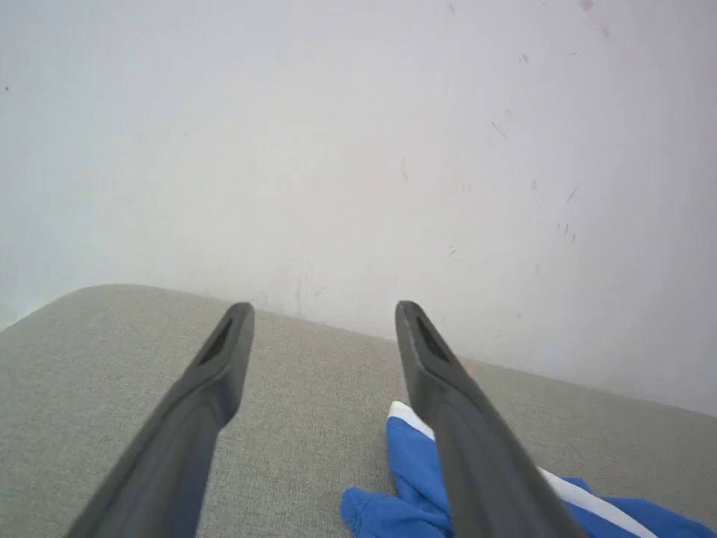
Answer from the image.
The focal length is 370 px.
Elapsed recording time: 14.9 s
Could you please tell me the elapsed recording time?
14.9 s

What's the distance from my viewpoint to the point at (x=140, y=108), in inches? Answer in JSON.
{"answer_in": 21.2}

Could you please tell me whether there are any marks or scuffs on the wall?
Yes, the wall has several small marks and scuffs.

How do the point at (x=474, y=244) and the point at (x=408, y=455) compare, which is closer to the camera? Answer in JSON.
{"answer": "point at (x=408, y=455)"}

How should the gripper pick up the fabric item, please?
Pinch a raised fold and lift gently.

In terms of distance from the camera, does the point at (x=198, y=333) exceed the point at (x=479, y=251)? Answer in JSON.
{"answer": false}

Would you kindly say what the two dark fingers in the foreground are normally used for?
Gripping and holding objects.

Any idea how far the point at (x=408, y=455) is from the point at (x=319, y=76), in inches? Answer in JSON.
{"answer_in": 19.5}

